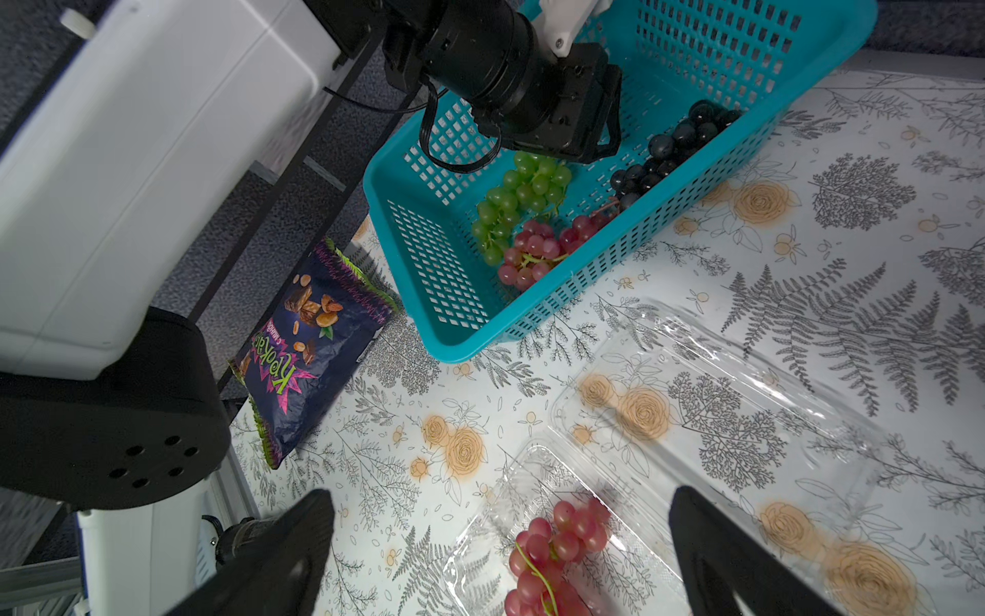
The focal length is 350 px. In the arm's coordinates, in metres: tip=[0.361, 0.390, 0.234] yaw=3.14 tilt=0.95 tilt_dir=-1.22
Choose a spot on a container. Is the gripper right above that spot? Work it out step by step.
Container: pixel (678, 411)
Going straight down, the gripper lands at: (618, 484)
Error right in the image ~ 0.053 m
Error up in the image ~ 0.049 m
Image right, in the arm's axes = (cos(yaw), sin(yaw)) = (cos(3.14), sin(3.14)) = (-1.000, 0.002)
Image up, in the arm's axes = (-sin(yaw), cos(yaw)) = (-0.002, -1.000)
Move = error right * image right + error up * image up = 0.053 * (-1.000, 0.002) + 0.049 * (-0.002, -1.000) = (-0.053, -0.049) m
New position = tip + move = (0.361, 0.390) + (-0.053, -0.049) = (0.308, 0.341) m
Distance to move = sqrt((-0.053)**2 + (-0.049)**2) = 0.072 m
Lined up (within 0.02 m)? 0.072 >= 0.02, so no
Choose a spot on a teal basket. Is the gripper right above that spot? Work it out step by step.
Teal basket: pixel (744, 54)
Going straight down, the gripper lands at: (618, 484)
Error right in the image ~ 0.150 m
Error up in the image ~ 0.308 m
Image right, in the arm's axes = (cos(yaw), sin(yaw)) = (cos(3.14), sin(3.14)) = (-1.000, 0.002)
Image up, in the arm's axes = (-sin(yaw), cos(yaw)) = (-0.002, -1.000)
Move = error right * image right + error up * image up = 0.150 * (-1.000, 0.002) + 0.308 * (-0.002, -1.000) = (-0.151, -0.308) m
New position = tip + move = (0.361, 0.390) + (-0.151, -0.308) = (0.210, 0.082) m
Distance to move = sqrt((-0.151)**2 + (-0.308)**2) = 0.343 m
Lined up (within 0.02 m)? 0.343 >= 0.02, so no
